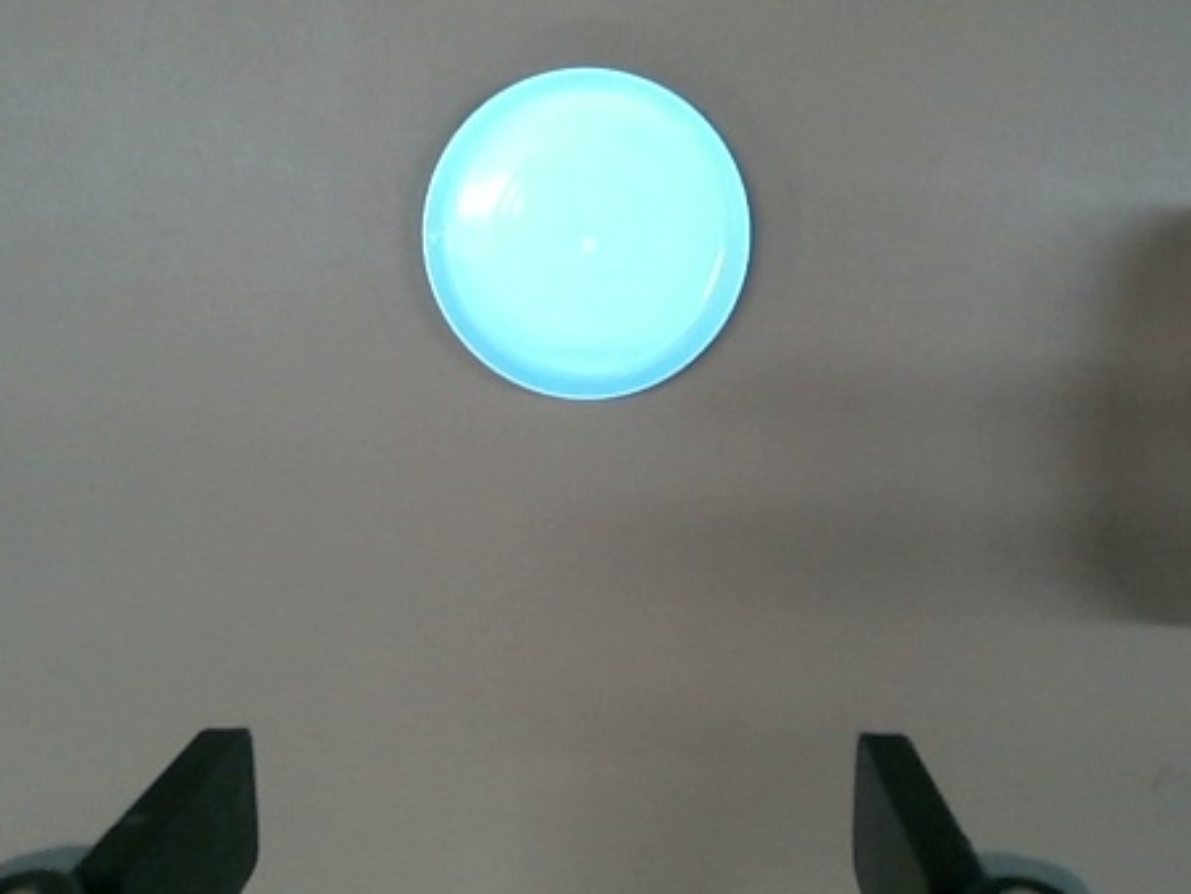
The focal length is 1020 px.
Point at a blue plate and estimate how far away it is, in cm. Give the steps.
Position in the image: (590, 232)
Endpoints: (421, 235), (753, 235)
Span in pixels = 753 - 421 = 332 px
Actual span ≈ 18.8 cm
Depth = focal length * actual span / span in pixels = 1020 * 18.8 / 332 = 57.8 cm
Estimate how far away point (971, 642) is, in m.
0.635
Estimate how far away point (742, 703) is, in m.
0.637
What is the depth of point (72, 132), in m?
0.579
